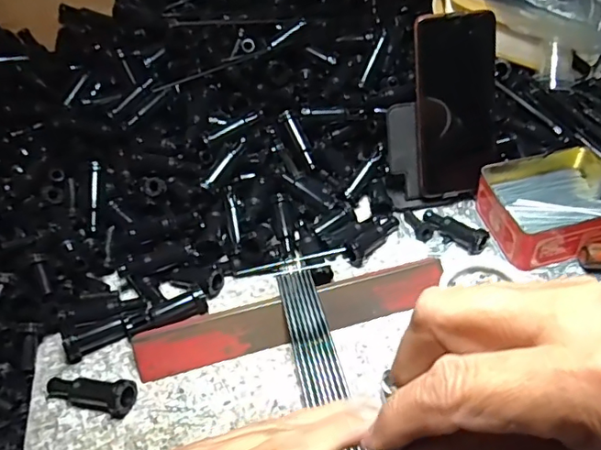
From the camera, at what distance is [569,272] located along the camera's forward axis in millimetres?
466

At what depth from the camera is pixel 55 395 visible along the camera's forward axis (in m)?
0.445

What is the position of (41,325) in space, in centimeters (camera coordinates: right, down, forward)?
(-21.1, 8.5, 47.7)

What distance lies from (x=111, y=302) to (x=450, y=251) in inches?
12.15

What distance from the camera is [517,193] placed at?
0.526m

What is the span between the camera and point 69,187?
1.854 ft

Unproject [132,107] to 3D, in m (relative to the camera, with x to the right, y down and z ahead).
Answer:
(-0.167, -0.118, 0.585)

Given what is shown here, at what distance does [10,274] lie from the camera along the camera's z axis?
1.563 ft

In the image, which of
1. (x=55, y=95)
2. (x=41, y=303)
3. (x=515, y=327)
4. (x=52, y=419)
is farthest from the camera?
(x=55, y=95)

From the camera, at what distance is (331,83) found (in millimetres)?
579

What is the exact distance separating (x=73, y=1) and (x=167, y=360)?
18.07 inches

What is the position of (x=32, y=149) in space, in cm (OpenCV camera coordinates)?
(-28.4, -7.9, 63.3)

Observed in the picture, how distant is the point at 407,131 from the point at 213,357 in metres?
0.273

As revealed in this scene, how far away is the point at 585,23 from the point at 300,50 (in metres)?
0.372

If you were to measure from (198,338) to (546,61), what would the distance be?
50.8cm

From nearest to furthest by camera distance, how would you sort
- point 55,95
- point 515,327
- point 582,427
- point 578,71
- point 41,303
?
point 582,427
point 515,327
point 41,303
point 55,95
point 578,71

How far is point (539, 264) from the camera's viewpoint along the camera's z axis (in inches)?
18.51

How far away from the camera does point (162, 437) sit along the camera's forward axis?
409 millimetres

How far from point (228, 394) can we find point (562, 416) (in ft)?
1.102

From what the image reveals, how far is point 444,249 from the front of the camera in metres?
0.510

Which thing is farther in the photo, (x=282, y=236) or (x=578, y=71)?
(x=578, y=71)

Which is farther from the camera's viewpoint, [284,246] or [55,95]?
[55,95]

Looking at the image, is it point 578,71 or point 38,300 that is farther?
point 578,71
